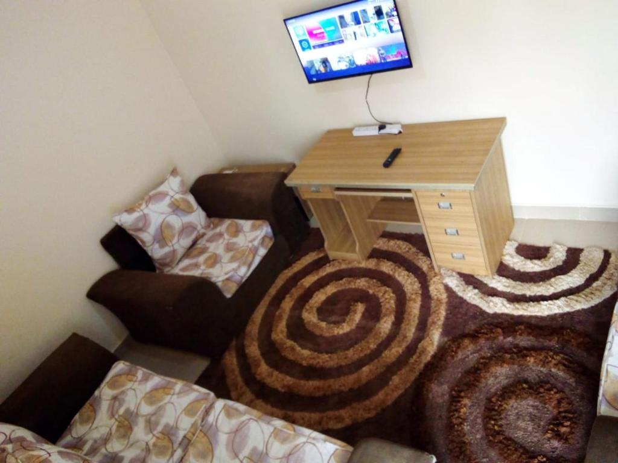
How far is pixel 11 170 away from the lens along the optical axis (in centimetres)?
238

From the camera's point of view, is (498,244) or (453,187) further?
(498,244)

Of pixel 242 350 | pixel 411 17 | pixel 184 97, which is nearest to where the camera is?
pixel 411 17

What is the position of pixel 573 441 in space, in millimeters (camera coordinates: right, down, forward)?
(975, 775, 1641)

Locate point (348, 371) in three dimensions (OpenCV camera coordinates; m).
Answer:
(0.20, 0.71, 2.26)

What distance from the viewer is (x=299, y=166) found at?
8.81 ft

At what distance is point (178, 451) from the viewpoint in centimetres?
179

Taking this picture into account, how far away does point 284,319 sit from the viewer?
270 cm

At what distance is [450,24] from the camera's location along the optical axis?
7.02 feet

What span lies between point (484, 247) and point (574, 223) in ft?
2.07

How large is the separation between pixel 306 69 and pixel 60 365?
205 cm

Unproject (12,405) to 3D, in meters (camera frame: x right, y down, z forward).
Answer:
(-1.38, 0.81, 2.08)

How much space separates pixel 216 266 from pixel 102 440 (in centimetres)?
110

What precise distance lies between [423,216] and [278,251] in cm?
108

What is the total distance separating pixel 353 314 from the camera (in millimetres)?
2525

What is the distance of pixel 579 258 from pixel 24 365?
3040 mm

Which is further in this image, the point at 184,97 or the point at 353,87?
the point at 184,97

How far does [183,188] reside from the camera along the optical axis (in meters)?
3.02

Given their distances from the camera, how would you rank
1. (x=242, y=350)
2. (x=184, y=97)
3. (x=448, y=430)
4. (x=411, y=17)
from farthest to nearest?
(x=184, y=97)
(x=242, y=350)
(x=411, y=17)
(x=448, y=430)

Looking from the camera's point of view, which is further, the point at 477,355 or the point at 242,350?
the point at 242,350

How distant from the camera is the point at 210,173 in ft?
11.3

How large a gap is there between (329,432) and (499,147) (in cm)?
167

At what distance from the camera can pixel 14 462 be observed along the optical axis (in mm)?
1542
